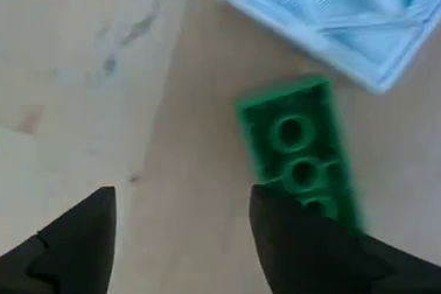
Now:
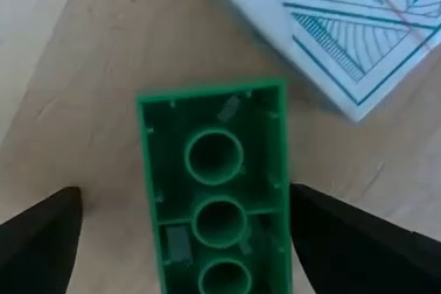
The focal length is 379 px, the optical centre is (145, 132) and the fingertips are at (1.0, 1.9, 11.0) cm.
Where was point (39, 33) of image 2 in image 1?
[159, 74]
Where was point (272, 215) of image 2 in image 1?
[336, 165]
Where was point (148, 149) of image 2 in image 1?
[252, 136]
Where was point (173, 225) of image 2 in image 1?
[273, 182]
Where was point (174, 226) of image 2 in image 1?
[274, 183]
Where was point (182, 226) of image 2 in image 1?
[278, 183]
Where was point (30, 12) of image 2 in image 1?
[151, 63]
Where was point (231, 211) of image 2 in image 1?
[309, 168]
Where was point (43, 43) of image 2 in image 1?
[163, 80]
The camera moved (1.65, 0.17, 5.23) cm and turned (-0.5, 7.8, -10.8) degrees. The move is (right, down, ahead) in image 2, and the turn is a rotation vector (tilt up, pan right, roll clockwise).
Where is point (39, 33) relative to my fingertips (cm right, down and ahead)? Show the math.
In image 1: (159, 74)
Lens distortion: small
Without the rotation = (159, 74) rotated by (0.5, -7.8, 10.8) degrees = (119, 69)
Shift in x = 119 − 39 = 80 px
Pixels from centre = 119 − 145 = -26 px
Depth = (focal length × move right − pixels from centre × move ahead) ÷ shift = (379 × 1.65 − (-26) × 5.23) ÷ 80 = (625.35 − (-135.98)) ÷ 80 = 761.33 ÷ 80 = 9.5 cm
Right of the camera = (x − centre x) × depth ÷ focal length = (39 − 145) × 9.5 ÷ 379 = -2.7 cm
Down from the camera = (y − centre y) × depth ÷ focal length = (33 − 132) × 9.5 ÷ 379 = -2.5 cm
Offset = (right, down, depth) − fingertips = (-2.7, -2.5, 9.5) − (1.0, 1.9, 11.0) = (-3.7, -4.4, -1.5) cm
Would the fingertips close on that exact spot? no
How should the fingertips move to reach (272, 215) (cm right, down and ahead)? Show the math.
In image 1: (336, 165)
Lens distortion: small
Without the rotation = (336, 165) rotated by (0.5, -7.8, 10.8) degrees = (267, 189)
Shift in y = 189 − 215 = -26 px
Pixels from centre = 189 − 132 = 57 px
Depth = (focal length × move down − pixels from centre × move ahead) ÷ shift = (379 × 0.17 − 57 × 5.23) ÷ (-26) = (64.43 − 298.11) ÷ (-26) = -233.68 ÷ (-26) = 9.0 cm
Right of the camera = (x − centre x) × depth ÷ focal length = (272 − 145) × 9.0 ÷ 379 = 3.0 cm
Down from the camera = (y − centre y) × depth ÷ focal length = (215 − 132) × 9.0 ÷ 379 = 2.0 cm
Offset = (right, down, depth) − fingertips = (3.0, 2.0, 9.0) − (1.0, 1.9, 11.0) = (2.0, 0.1, -2.0) cm
Would the fingertips close on that exact spot? maybe
